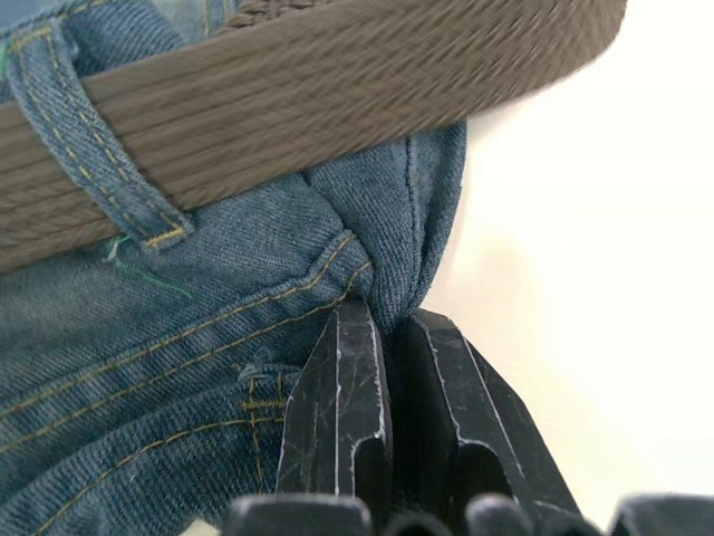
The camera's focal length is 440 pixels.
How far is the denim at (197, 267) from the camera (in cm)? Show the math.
Real size ≈ 9.2 cm
Endpoints: (26, 267), (436, 267)
Size in the image = 436 - 26 = 410 px
Depth = focal length * real size / size in the image = 440 * 9.2 / 410 = 9.9 cm
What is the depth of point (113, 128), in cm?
8.8
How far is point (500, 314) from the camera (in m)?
0.107
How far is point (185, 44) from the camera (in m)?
0.098
